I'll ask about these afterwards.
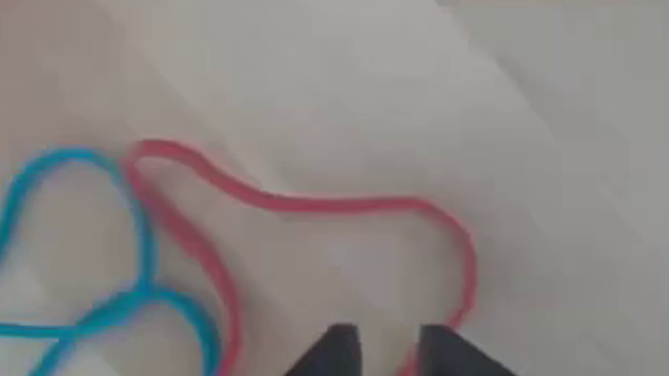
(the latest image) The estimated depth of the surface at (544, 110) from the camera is 0.124 meters.
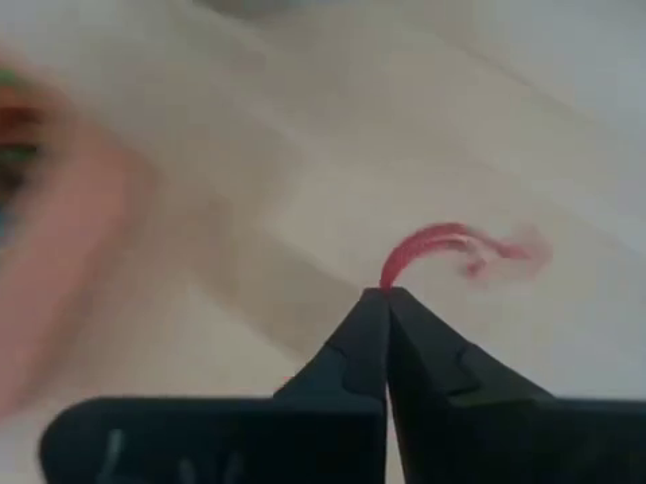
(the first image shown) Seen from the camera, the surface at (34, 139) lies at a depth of 0.136 meters.
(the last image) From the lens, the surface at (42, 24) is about 0.277 meters away.
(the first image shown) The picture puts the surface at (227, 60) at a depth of 0.132 meters.
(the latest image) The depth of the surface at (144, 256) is 0.250 meters.
